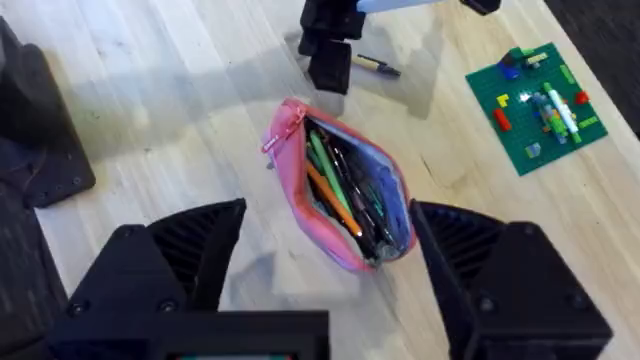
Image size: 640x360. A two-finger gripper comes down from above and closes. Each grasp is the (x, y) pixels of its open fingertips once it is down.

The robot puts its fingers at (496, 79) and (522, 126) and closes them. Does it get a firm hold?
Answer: No

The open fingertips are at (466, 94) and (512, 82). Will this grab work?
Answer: No

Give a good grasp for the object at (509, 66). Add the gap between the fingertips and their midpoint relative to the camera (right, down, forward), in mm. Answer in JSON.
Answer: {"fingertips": [[488, 72], [532, 59]], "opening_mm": 76, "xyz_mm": [270, -158, 531]}

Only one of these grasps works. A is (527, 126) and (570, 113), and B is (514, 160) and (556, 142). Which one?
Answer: A

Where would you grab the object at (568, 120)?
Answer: [[529, 125], [573, 107]]

